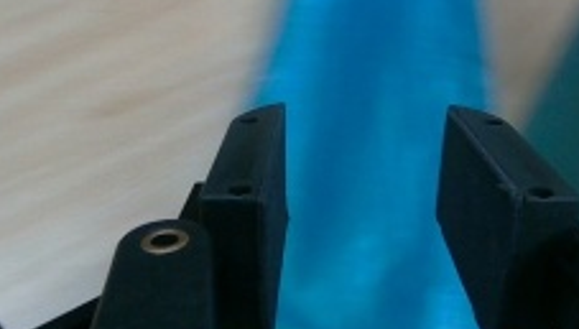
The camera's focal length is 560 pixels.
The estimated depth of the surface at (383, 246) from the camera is 8 in.
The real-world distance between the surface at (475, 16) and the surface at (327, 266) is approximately 7 in.
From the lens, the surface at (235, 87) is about 10 in away.
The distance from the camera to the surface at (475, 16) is 11 in.
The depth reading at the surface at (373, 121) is 9 in.
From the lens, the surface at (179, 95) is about 9 in away.
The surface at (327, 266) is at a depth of 8 in.
